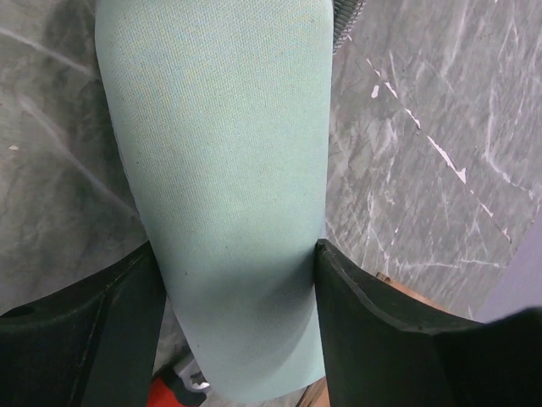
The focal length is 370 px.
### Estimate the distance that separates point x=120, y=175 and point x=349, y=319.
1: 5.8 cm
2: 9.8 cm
2

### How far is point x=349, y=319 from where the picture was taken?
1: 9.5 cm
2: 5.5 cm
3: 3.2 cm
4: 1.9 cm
1

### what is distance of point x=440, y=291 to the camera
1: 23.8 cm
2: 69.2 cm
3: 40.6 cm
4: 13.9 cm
3

